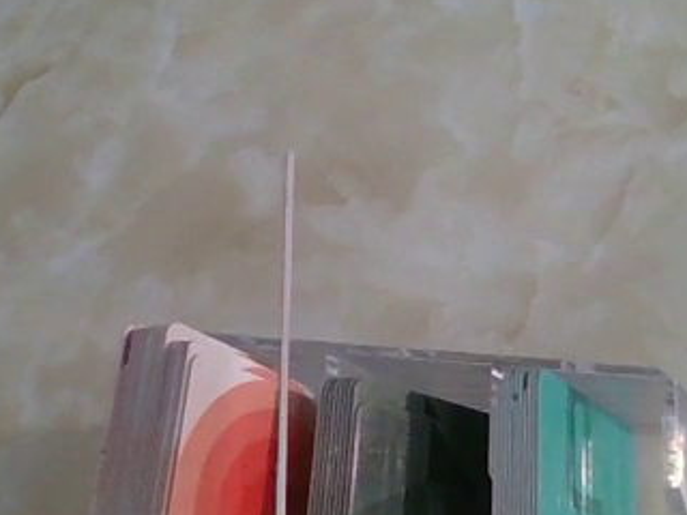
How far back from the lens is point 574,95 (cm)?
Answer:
Point 574,95 sits about 25.3 centimeters away.
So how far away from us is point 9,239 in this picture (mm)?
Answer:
Roughly 275 millimeters.
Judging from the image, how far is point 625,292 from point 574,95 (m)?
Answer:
Estimated: 0.062 meters.
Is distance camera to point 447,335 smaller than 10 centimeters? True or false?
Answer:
false
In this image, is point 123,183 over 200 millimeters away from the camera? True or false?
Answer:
true
